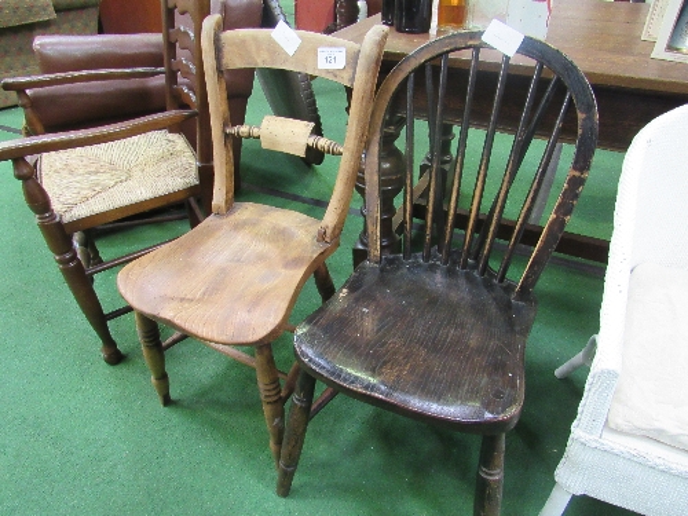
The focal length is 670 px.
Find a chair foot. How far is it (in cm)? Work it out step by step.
Pixel: (295, 432)
Edge pixels: (281, 496), (307, 373)
Span in the image = sqrt((307 - 281)^2 + (496 - 373)^2) = 126 px
Physical span ≈ 25.6 cm
Depth = focal length * physical span / span in the image = 670 * 25.6 / 126 = 136.1 cm
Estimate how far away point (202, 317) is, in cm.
129.4
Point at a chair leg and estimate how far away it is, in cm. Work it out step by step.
Pixel: (65, 258)
Edge pixels: (18, 158), (117, 362)
Span in the image = sqrt((117 - 18)^2 + (362 - 158)^2) = 227 px
Physical span ≈ 53.7 cm
Depth = focal length * physical span / span in the image = 670 * 53.7 / 227 = 158.5 cm
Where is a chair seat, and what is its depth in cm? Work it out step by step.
Pixel: (424, 341)
Edge pixels: (306, 319), (520, 363)
Span in the image = sqrt((520 - 306)^2 + (363 - 319)^2) = 218 px
Physical span ≈ 40.6 cm
Depth = focal length * physical span / span in the image = 670 * 40.6 / 218 = 124.8 cm
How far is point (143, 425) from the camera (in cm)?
164.5
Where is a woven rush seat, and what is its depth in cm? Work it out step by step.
Pixel: (117, 174)
Edge pixels: (44, 187), (194, 157)
Span in the image = sqrt((194 - 44)^2 + (187 - 157)^2) = 153 px
Physical span ≈ 40.4 cm
Depth = focal length * physical span / span in the image = 670 * 40.4 / 153 = 176.9 cm
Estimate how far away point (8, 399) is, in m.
1.714
